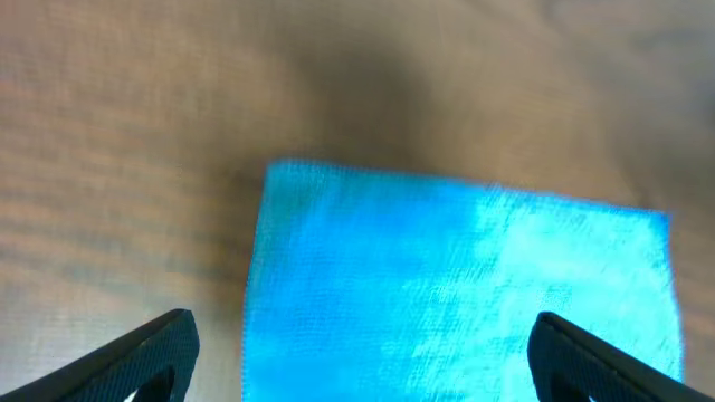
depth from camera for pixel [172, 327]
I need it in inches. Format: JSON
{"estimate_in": 3.3}
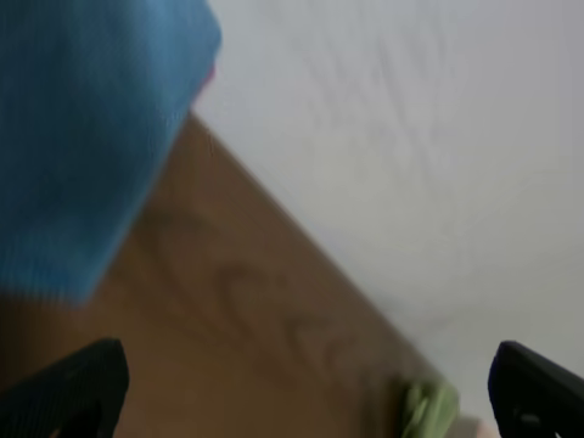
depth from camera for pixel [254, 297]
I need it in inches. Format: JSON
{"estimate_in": 14.5}
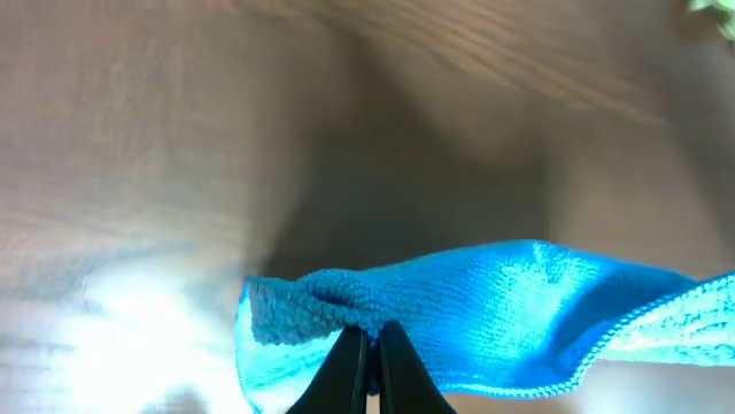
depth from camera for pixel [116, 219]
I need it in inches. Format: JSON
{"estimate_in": 10.1}
